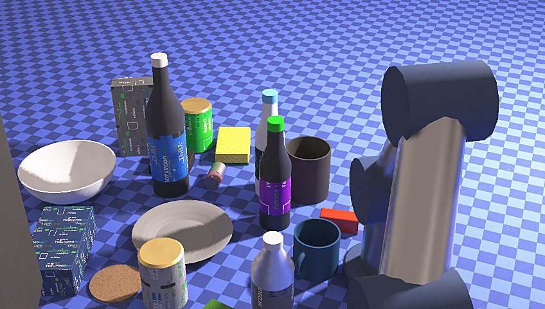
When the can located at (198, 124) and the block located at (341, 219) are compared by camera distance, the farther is the can.
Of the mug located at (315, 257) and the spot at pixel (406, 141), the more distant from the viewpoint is the mug located at (315, 257).
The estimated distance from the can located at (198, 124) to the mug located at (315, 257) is 0.5m.
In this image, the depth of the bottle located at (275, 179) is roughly 1.2m.
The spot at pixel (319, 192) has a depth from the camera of 1.3m.
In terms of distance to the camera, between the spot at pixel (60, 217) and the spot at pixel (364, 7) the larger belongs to the spot at pixel (364, 7).
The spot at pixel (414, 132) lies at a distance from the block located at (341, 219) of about 0.5m.
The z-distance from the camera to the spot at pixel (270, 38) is 2.1m.
